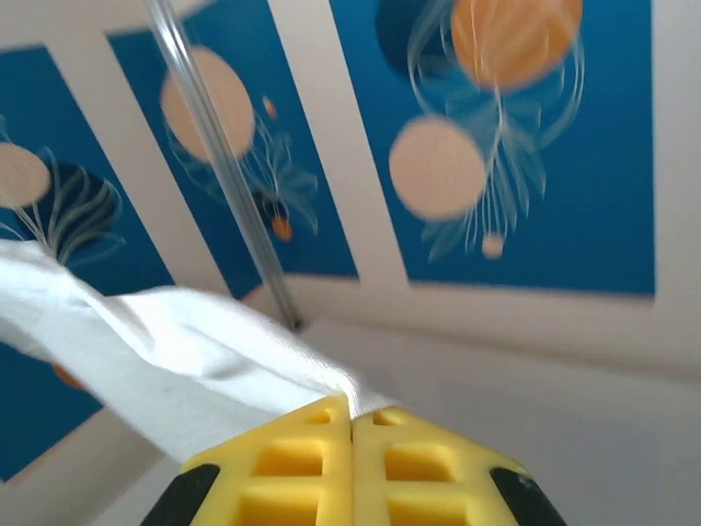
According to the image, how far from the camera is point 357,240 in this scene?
35.38 inches

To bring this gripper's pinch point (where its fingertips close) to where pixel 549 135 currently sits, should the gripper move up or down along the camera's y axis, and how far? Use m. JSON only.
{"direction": "up", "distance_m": 0.208}

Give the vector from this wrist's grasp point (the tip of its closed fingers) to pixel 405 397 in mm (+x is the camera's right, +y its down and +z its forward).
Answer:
(102, 208, 680)

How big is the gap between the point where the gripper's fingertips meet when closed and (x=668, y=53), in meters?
0.584

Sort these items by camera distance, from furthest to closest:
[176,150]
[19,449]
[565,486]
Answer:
[176,150] > [19,449] > [565,486]

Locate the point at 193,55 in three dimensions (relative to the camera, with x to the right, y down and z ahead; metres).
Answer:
(-0.326, -0.437, 0.899)

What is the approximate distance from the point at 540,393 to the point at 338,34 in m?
0.663

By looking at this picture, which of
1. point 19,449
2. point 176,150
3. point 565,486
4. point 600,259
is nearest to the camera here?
point 565,486

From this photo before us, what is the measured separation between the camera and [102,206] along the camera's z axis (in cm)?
80.3

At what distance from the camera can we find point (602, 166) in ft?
1.855

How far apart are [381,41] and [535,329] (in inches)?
21.41

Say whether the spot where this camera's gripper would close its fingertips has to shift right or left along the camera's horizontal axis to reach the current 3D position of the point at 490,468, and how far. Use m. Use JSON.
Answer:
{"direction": "right", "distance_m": 0.020}

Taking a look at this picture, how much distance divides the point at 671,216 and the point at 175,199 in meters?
0.872

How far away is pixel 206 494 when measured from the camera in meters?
0.057

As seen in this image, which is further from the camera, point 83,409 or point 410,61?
point 83,409

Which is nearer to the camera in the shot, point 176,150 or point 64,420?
point 64,420

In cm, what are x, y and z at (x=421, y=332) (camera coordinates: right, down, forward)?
(15.6, 14.9, 92.6)

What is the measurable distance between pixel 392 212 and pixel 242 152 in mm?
390

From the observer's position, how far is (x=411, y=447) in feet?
0.234

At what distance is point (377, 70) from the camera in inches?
26.93

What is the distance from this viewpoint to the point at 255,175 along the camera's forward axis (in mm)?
980

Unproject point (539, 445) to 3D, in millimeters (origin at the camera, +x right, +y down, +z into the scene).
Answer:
(272, 260, 609)

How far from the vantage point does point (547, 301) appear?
2.344 ft

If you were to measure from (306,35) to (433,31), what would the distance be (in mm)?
233

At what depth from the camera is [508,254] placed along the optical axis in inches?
28.08

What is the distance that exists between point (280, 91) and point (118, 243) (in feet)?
1.406

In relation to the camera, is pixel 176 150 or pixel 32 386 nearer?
pixel 32 386
